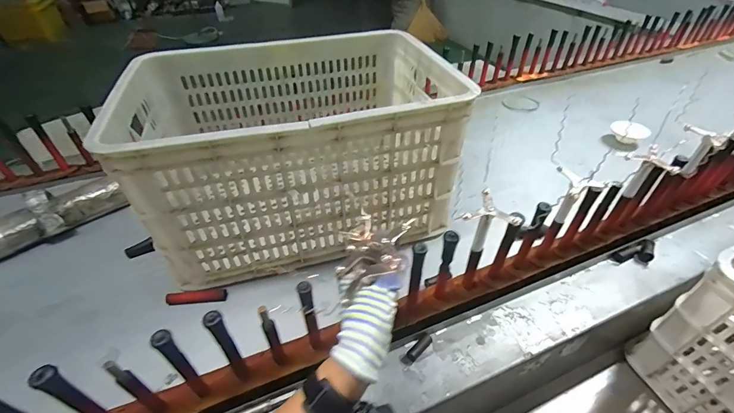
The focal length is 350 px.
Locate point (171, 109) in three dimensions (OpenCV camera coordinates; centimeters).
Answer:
(-40.9, -20.2, 73.4)

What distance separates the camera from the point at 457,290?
570 mm

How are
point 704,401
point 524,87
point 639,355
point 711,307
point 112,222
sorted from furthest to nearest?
point 524,87, point 112,222, point 639,355, point 704,401, point 711,307

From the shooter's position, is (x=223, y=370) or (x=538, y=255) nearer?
(x=223, y=370)

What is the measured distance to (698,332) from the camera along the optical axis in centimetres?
55.5

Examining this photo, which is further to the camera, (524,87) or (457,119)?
(524,87)

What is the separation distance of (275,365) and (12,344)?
43.3 cm

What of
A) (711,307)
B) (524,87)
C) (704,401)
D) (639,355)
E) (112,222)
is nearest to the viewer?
(711,307)

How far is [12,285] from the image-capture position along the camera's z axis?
62.8 cm

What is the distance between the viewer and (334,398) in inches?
13.15

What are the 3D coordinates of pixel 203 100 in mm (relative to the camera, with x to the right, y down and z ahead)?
(-360, -233, 771)

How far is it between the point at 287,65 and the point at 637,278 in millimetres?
792

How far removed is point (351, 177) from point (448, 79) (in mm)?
241

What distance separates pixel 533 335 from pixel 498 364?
8.4cm

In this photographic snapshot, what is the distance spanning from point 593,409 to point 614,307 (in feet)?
0.67

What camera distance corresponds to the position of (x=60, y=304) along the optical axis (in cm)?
59.2

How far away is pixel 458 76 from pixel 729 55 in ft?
5.61

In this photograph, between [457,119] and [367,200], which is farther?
[367,200]

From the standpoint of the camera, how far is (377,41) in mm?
768

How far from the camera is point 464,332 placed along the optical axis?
21.48 inches

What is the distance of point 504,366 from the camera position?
503 millimetres

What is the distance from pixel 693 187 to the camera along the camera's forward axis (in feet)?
2.35

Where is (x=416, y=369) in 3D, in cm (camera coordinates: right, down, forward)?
(7.1, 23.2, 50.0)
